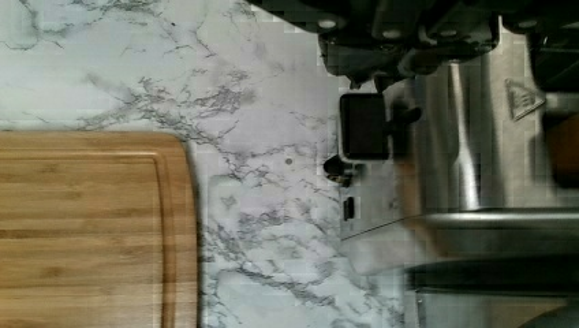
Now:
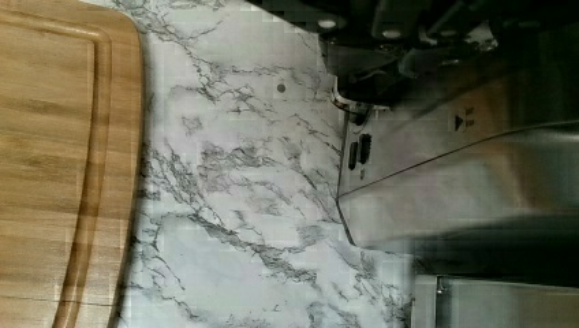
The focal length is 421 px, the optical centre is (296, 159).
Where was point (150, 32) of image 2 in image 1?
[189, 139]
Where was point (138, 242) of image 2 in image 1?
[204, 294]
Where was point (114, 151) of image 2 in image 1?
[179, 234]
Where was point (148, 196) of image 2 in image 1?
[206, 260]
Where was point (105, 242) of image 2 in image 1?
[183, 299]
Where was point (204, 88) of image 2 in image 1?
[233, 173]
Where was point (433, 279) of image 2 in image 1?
[414, 294]
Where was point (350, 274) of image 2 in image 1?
[360, 294]
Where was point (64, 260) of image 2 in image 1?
[158, 316]
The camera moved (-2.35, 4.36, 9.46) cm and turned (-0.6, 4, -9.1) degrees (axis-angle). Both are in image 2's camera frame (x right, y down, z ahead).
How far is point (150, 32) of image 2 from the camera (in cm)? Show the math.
In image 1: (189, 139)
Lens distortion: small
Without the rotation = (189, 139) rotated by (0.6, -4, 9.1) degrees = (162, 115)
Parallax in y = 115 - 32 = 83 px
Pixels from centre = 115 - 159 = -44 px
Depth = (focal length · move down - pixels from centre · move ahead) / parallax = (421 · 4.36 - (-44) · 9.46) / 83 = (1835.56 - (-416.24)) / 83 = 2251.8 / 83 = 27.1 cm
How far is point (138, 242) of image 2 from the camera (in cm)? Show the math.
In image 1: (204, 294)
Lens distortion: small
Without the rotation = (204, 294) rotated by (0.6, -4, 9.1) degrees = (153, 273)
Parallax in y = 273 - 242 = 31 px
Pixels from centre = 273 - 159 = 114 px
Depth = (focal length · move down - pixels from centre · move ahead) / parallax = (421 · 4.36 - 114 · 9.46) / 31 = (1835.56 - 1078.44) / 31 = 757.12 / 31 = 24.4 cm
